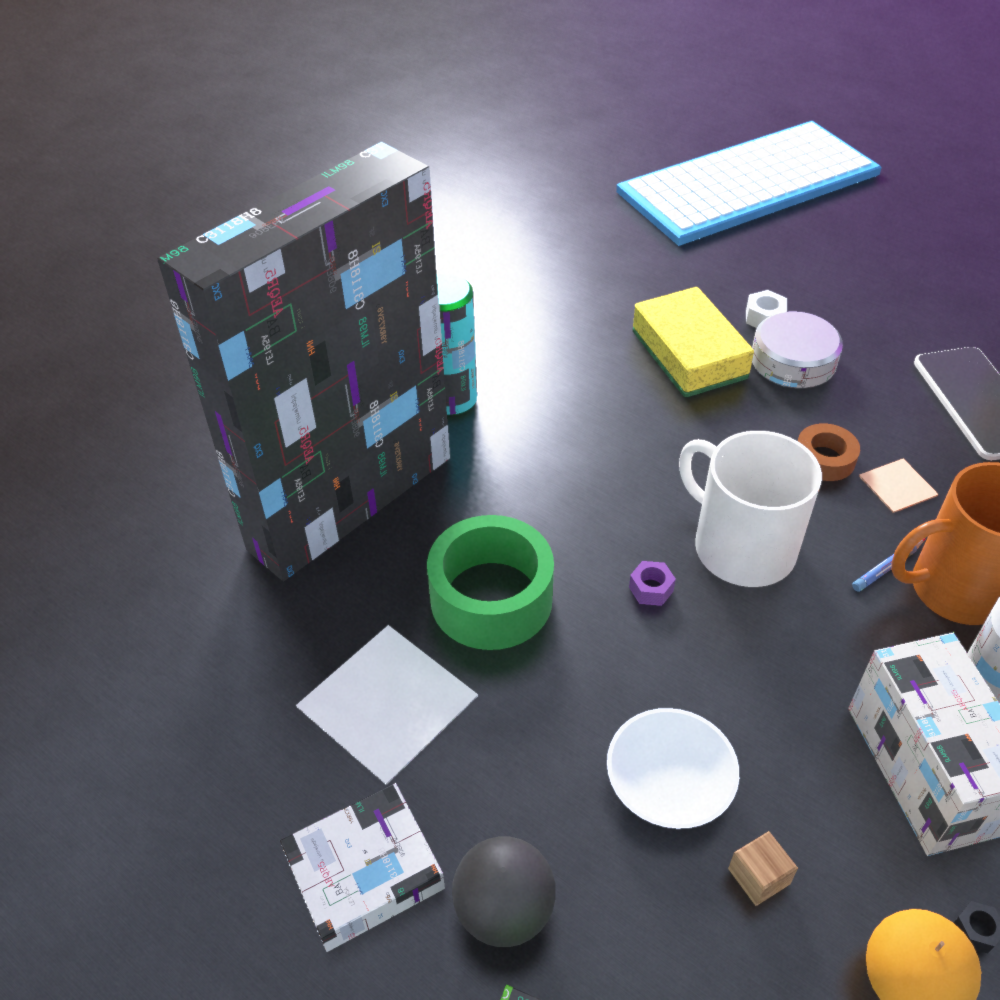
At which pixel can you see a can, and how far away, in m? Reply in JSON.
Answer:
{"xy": [796, 349], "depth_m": 1.025}

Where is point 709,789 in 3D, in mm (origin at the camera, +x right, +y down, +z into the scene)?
(150, 207, 750)

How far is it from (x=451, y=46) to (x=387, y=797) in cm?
119.7

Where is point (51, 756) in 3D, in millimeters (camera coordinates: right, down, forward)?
(-333, 191, 781)

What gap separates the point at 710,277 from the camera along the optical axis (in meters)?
1.16

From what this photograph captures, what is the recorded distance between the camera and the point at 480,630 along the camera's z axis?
81.9 centimetres

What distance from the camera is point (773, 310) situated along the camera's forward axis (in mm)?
1089

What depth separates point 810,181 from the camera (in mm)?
1258

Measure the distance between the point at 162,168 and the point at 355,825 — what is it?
94.9 centimetres

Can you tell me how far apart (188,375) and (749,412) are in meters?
0.56

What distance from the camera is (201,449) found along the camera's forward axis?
99.3 centimetres

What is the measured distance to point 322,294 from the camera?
74.2cm

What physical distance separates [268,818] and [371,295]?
386mm

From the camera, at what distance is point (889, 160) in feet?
4.33

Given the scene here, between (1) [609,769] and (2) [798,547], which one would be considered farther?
(2) [798,547]

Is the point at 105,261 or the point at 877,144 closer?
the point at 105,261

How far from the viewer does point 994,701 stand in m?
0.71

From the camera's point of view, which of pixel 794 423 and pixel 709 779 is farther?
pixel 794 423

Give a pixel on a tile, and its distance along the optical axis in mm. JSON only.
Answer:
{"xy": [387, 703], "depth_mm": 804}
